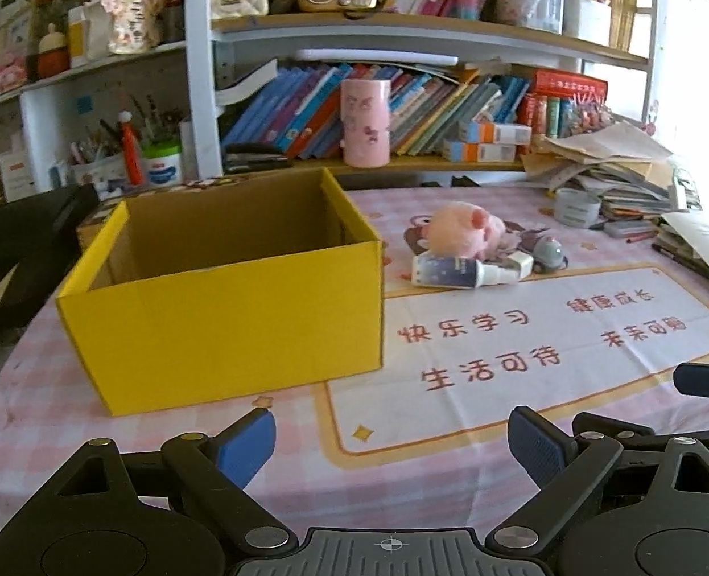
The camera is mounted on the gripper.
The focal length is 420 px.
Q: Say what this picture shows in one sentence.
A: A robot gripper faces a cluttered table with a yellow open box, a pink plush toy and a row of books on a shelf behind.
Q: please estimate depth for point 365,117
Reply in plain English.
A: The range from the camera to point 365,117 is 697 mm.
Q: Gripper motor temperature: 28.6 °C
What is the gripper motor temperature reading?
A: 28.6 °C
Q: quick q: the pink checked tablecloth at 152,431 farther from cam than the point at 457,271?
A: nope
Q: How do point 224,129 and the pink plush toy at 463,230 compare, which is closer to the camera? Reply in plain English.
A: In the comparison between point 224,129 and the pink plush toy at 463,230, the closer to the camera is the pink plush toy at 463,230.
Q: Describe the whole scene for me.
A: A yellow open-topped box stands on a table covered with a pink and white checked cloth that has red Chinese writing on it. Behind it are a small pink plush toy, a stack of papers and shelves filled with books and other items. Black gripper parts are visible along the bottom of the view.
Q: For the small grey toy at 548,252 and the open box at 221,287, which is farther from the camera? Reply in plain English.
A: From the camera's viewpoint, the farther of the small grey toy at 548,252 and the open box at 221,287 is the small grey toy.
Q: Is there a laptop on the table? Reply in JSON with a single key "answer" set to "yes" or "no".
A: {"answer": "no"}
